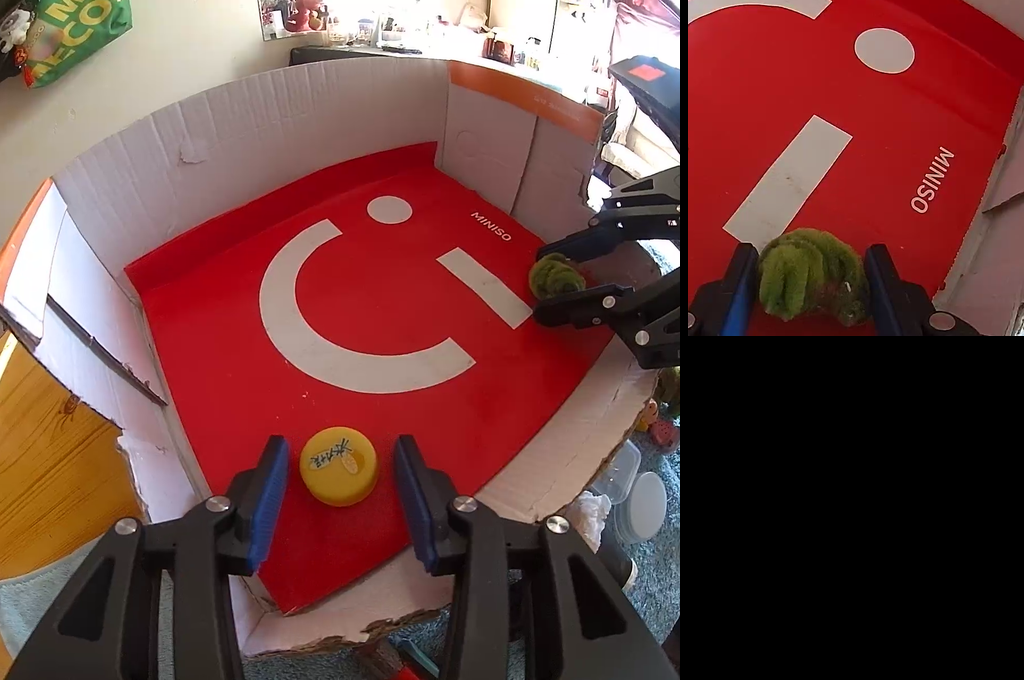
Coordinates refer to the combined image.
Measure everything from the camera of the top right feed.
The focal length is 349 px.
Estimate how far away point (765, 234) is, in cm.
13.0
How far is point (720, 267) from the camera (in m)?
0.123
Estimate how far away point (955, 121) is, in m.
0.158
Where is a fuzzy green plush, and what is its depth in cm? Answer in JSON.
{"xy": [812, 278], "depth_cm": 9.5}
